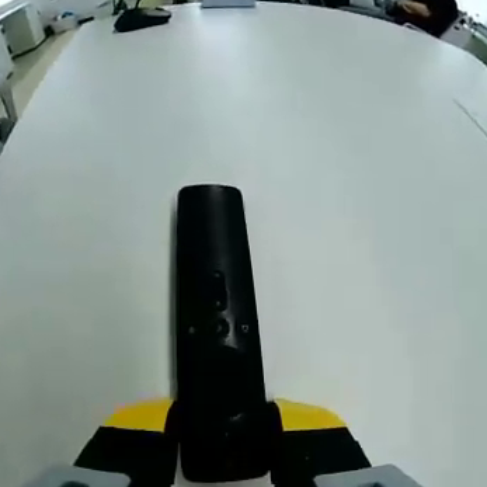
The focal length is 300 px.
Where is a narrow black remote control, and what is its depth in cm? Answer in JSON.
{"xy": [223, 416], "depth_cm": 11.0}
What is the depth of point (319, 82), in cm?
25.8
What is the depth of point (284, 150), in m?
0.202
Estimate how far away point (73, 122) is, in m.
0.233
